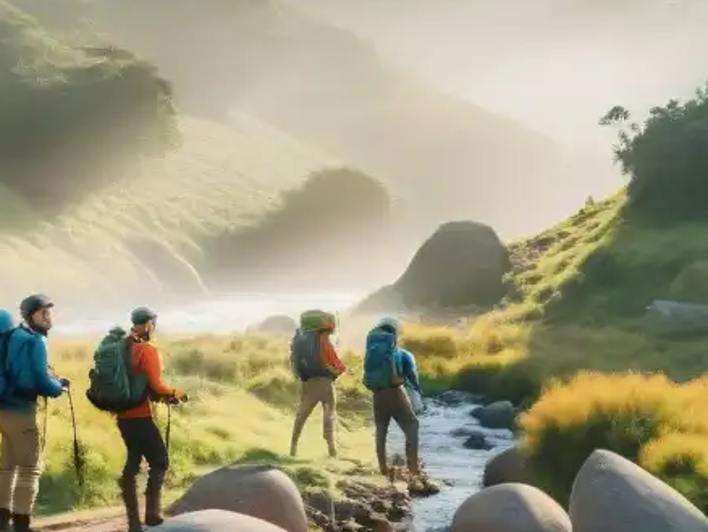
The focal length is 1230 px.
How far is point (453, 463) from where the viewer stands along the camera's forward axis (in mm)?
20707

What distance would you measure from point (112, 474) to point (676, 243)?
97.1ft

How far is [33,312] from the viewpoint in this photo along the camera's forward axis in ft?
39.3

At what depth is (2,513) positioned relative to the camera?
12912mm

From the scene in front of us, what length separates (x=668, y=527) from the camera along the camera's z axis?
12886mm

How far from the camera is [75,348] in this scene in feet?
106

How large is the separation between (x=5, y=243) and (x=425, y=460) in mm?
58258

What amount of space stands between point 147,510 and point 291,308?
66.1 m

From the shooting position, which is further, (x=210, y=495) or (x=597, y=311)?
(x=597, y=311)

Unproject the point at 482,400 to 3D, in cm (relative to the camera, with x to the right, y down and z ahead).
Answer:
(297, 310, 2832)

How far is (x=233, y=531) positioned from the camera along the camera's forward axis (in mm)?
11030

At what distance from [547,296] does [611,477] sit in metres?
31.0

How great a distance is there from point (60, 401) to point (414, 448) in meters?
6.53

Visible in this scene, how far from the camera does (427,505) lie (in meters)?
17.1

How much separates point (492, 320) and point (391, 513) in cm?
2510

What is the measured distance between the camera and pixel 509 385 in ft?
94.2

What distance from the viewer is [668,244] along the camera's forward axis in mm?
42447

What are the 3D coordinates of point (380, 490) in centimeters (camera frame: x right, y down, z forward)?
(37, 311, 1701)

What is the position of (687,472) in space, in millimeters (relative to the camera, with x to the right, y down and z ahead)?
(4189, 2597, 15323)
